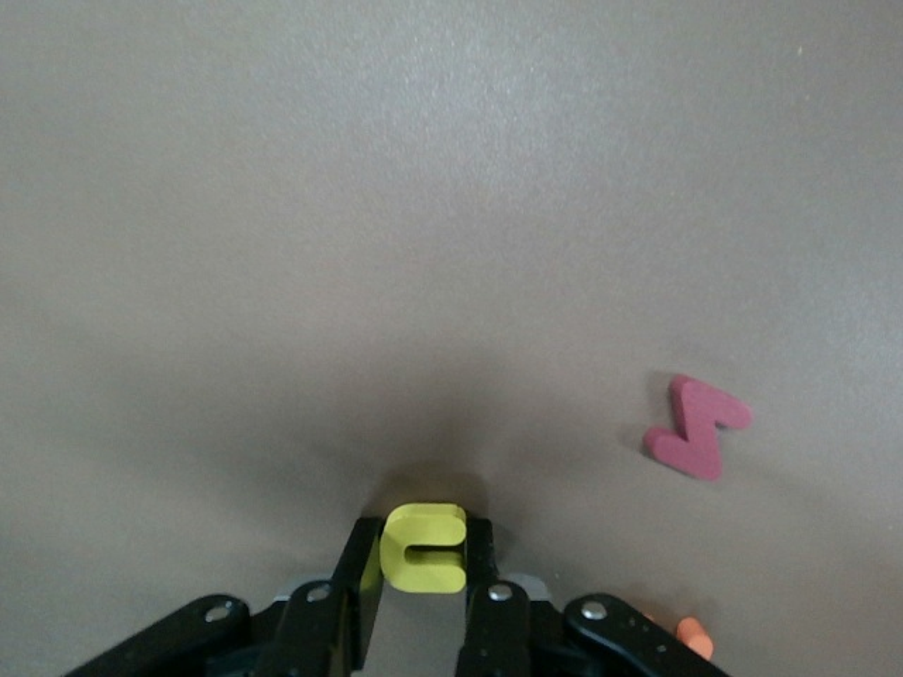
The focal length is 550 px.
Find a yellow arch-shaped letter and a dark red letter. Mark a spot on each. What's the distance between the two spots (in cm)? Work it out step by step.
Yellow arch-shaped letter: at (425, 545), depth ≈ 15.1 cm
Dark red letter: at (699, 428), depth ≈ 14.6 cm
Offset in the image plane ≈ 8.1 cm
Depth offset = 15.1 - 14.6 = 0.5 cm
Total distance = √(offset in the image plane² + depth offset²) = √(8.1² + 0.5²) = 8.1 cm
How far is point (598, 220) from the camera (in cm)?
14.3
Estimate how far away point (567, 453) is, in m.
0.152
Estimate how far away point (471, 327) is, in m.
0.145
